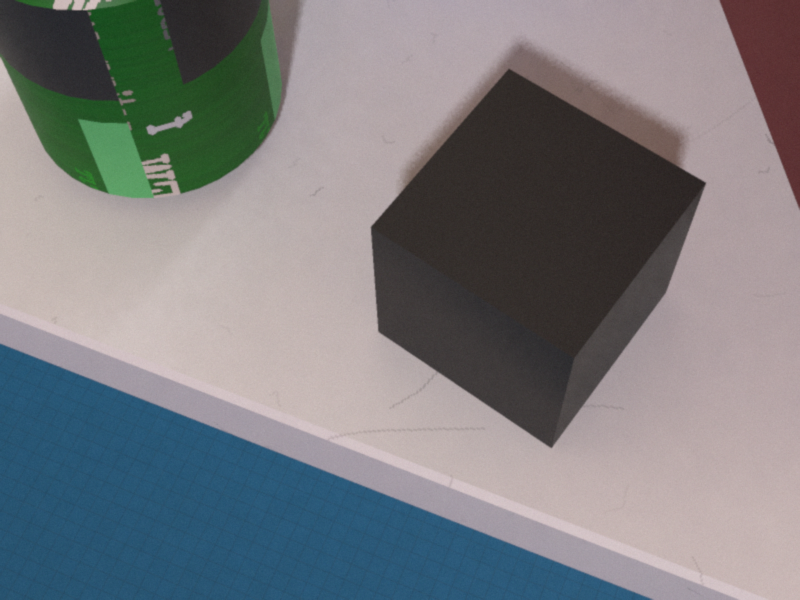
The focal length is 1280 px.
Operator: In terms of distance to the camera, which is greater: the point at (323, 117) or the cube at (530, 253)?
Robot: point at (323, 117)
Operator: For this image, determine the depth of the point at (624, 265). Answer in inches. Digits only.
Robot: 11.1
Operator: What is the depth value of the point at (227, 517)? Answer in inches. Digits only.
Robot: 51.1
Operator: Give me the depth of the point at (689, 67). Answer in inches. Digits only.
Robot: 14.8
Operator: For the point at (595, 559) and the point at (357, 520), which is farther from the camera?
Robot: point at (357, 520)
Operator: What's the depth of the point at (34, 543) in this frame? Answer in inches. Digits only.
Robot: 50.7
